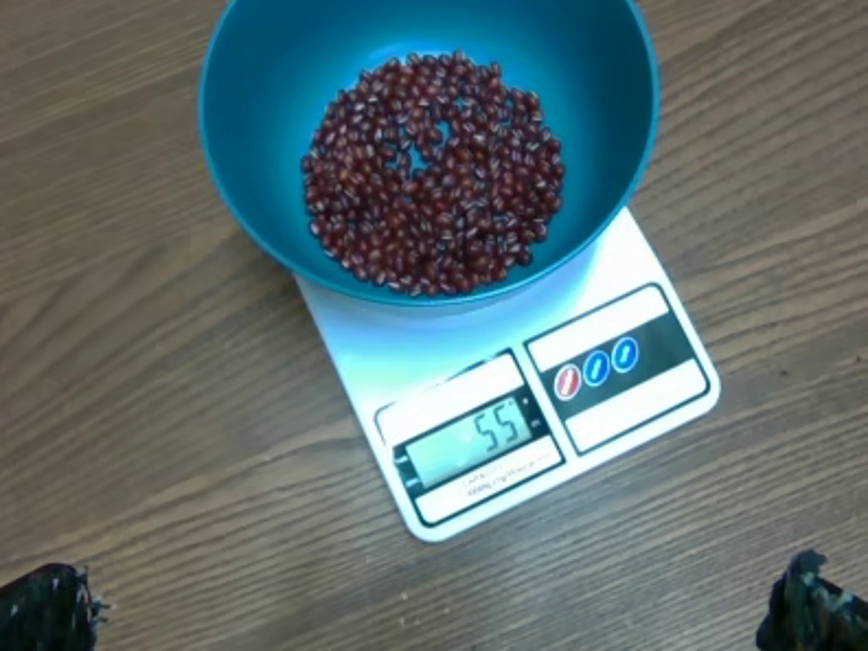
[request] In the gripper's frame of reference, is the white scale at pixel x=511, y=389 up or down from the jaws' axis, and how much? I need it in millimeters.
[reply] 80 millimetres down
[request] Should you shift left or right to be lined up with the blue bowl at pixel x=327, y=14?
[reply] Left
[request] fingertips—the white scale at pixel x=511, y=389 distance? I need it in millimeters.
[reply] Roughly 222 millimetres
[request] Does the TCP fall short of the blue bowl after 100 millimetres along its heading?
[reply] Yes
